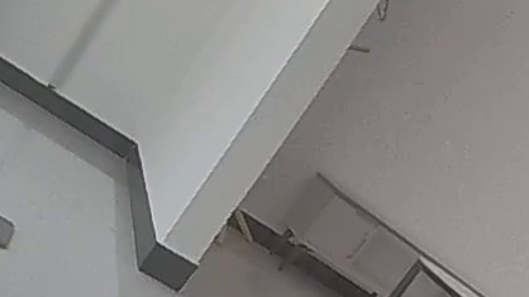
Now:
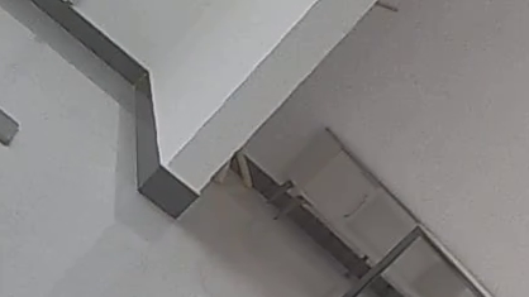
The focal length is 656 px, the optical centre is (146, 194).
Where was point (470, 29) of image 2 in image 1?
[444, 56]
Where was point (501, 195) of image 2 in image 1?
[500, 212]
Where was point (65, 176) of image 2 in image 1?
[65, 266]
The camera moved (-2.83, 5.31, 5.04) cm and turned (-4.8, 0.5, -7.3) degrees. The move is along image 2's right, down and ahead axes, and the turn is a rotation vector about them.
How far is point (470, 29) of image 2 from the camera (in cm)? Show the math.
Same point in image 1: (444, 56)
Lens distortion: too large to triangulate
Depth ≈ 269.3 cm
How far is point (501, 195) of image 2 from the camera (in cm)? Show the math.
Same point in image 1: (500, 212)
Lens distortion: too large to triangulate
Depth ≈ 298.4 cm
